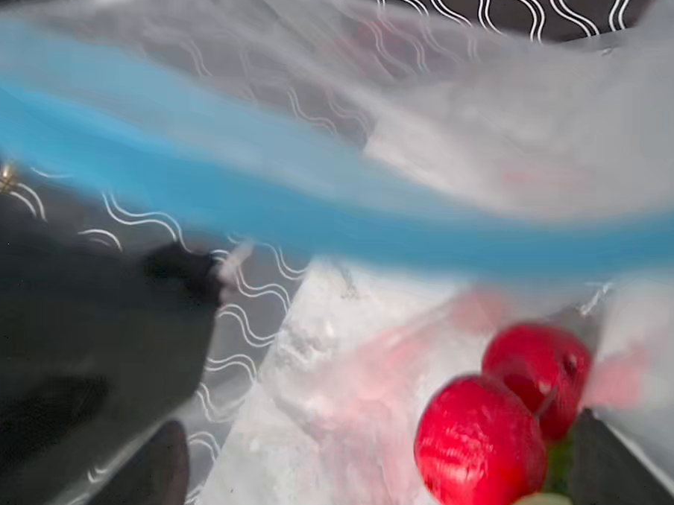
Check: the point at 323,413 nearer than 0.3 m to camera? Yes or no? No
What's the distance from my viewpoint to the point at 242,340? 60.6 cm
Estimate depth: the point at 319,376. 47.6 cm
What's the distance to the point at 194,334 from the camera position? 7.4 cm
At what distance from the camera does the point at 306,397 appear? 47.6 cm
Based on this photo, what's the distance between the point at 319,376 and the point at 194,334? 41.1 cm
